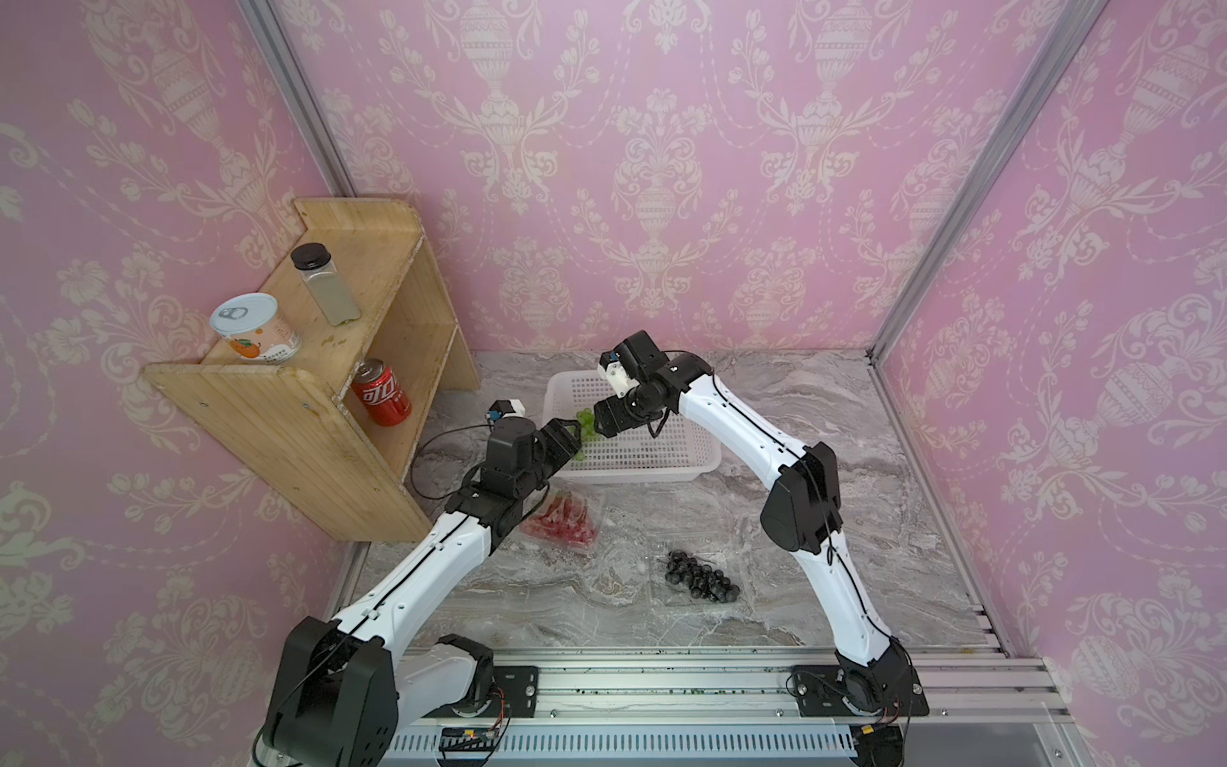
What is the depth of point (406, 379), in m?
0.898
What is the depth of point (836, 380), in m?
1.175
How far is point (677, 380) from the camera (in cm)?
67.7
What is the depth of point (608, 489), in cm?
99.0
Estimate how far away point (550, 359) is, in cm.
122.2
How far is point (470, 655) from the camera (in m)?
0.651
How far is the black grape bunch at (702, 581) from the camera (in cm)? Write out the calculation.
Endpoints: (668, 563), (736, 599)
Physical size ≈ 12.7 cm
Apparent size = √((736 − 668)² + (599 − 563)²) = 77 px
Focal length ≈ 470 px
Distance from the camera = focal length × physical size ÷ apparent size = 470 × 12.7 ÷ 77 = 77.5 cm
